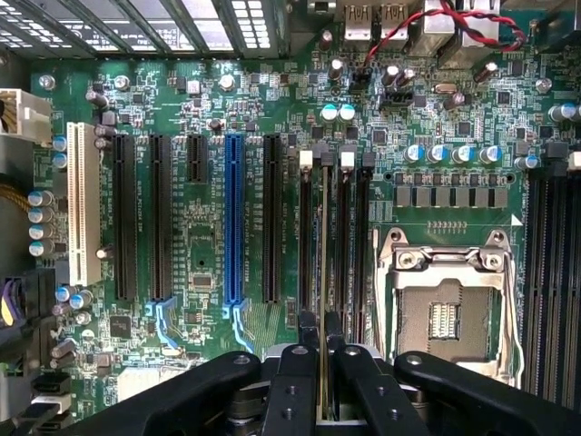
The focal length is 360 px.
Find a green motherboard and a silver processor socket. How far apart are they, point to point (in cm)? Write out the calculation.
Green motherboard: pixel (210, 227), depth ≈ 19.9 cm
Silver processor socket: pixel (445, 308), depth ≈ 19.6 cm
Offset across the image ≈ 13.7 cm
Depth offset = 19.9 - 19.6 = 0.3 cm
Total distance = √(offset across the image² + depth offset²) = √(13.7² + 0.3²) = 13.7 cm
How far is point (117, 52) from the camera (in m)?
0.189
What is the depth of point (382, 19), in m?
0.176
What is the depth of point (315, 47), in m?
0.192
